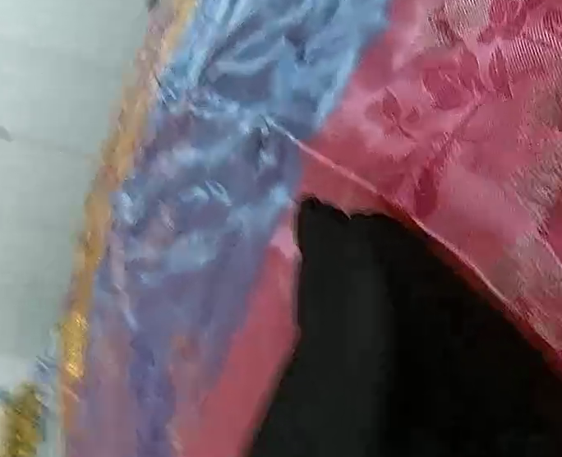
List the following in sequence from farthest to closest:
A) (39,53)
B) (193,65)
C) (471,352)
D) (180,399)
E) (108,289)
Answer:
(39,53) > (108,289) > (193,65) > (180,399) > (471,352)

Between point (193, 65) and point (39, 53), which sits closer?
point (193, 65)

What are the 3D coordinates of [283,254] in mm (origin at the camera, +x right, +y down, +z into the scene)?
(1, 13, 249)

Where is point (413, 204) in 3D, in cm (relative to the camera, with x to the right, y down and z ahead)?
(4.3, -0.8, 16.2)

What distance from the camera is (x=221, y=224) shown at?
1.141ft

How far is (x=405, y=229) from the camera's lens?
15.2cm

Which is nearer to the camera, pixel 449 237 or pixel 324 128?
pixel 449 237

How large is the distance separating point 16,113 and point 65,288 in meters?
0.849

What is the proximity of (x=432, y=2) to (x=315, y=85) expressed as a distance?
0.090 meters

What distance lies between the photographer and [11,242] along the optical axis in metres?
2.070

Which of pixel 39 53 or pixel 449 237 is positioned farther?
pixel 39 53

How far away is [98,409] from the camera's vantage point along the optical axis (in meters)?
0.704

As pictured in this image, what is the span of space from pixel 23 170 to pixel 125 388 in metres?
1.780

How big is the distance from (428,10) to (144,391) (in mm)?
417

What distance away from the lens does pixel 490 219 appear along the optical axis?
0.422 ft

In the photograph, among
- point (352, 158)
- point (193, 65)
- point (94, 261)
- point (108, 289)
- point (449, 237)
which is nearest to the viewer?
point (449, 237)

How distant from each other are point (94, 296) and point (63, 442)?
0.536 meters

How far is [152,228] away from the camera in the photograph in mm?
556

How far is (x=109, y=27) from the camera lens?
6.299ft

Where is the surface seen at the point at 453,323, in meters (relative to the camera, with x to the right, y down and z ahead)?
(0.041, 0.023, 0.116)

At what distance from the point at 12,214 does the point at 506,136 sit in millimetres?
2285

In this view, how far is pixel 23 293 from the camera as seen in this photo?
2.185 meters

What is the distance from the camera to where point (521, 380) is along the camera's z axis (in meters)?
0.101
